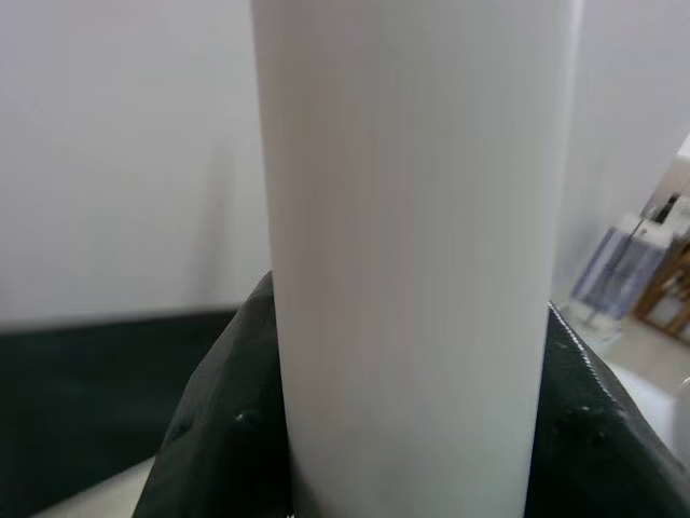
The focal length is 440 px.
How far back from the lens is point (360, 263) (inches)?
Answer: 2.3
How far back from the lens is point (293, 447) (inches)?
Answer: 2.4
How far back from the lens is point (552, 370) (inches)?
Answer: 2.4
How far back from the lens is point (502, 106) (inches)?
Answer: 2.1
